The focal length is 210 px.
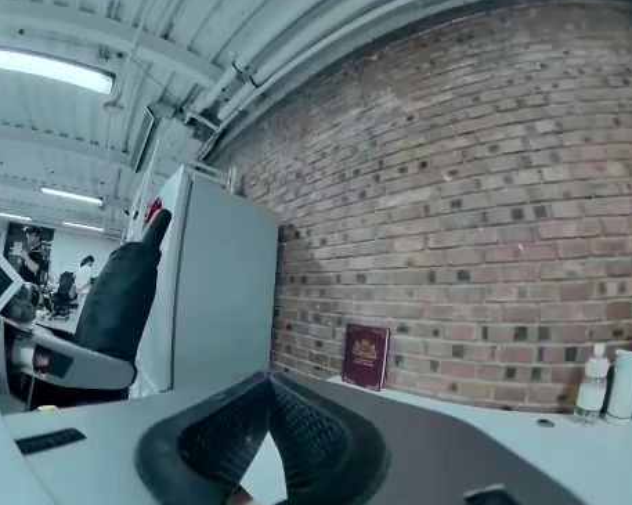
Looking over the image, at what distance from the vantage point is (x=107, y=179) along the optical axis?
2597mm

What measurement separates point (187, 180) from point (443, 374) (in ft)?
3.740

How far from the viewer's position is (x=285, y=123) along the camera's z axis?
1.357 m

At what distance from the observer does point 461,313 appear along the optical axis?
0.612 meters

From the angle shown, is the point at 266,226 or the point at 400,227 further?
the point at 266,226

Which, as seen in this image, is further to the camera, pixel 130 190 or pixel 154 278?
pixel 130 190

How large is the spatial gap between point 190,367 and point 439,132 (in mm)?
1321

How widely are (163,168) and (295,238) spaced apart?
1098 millimetres

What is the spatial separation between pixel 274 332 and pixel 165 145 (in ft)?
7.502

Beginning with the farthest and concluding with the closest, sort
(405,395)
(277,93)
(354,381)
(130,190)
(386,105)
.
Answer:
(130,190) > (277,93) > (386,105) > (354,381) > (405,395)

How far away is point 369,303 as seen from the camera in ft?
2.625

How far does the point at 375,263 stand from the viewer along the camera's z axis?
822 mm

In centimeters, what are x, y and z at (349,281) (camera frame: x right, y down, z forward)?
(13.9, 11.9, 87.2)

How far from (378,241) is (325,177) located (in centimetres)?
44.2

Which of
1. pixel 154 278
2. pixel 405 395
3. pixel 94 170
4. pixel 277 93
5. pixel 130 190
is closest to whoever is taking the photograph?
pixel 154 278

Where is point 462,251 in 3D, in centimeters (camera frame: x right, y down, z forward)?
(48.5, -1.2, 64.9)

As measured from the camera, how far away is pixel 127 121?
1.652m

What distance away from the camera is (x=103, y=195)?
3.068 meters

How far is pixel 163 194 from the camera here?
0.769m

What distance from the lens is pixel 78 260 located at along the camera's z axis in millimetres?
3304

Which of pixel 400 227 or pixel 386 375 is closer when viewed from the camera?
pixel 386 375

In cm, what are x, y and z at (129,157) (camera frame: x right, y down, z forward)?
(-265.0, -151.4, 221.6)

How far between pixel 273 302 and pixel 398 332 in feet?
1.948
